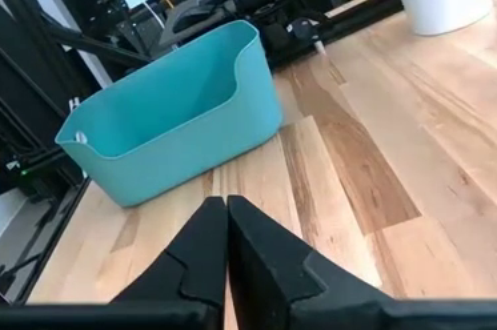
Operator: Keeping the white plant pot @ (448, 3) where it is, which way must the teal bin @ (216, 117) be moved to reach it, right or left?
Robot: Right.
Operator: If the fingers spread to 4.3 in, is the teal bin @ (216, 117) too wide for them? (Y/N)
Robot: Y.
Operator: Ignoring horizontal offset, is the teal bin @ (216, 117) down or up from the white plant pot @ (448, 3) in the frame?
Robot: Down.
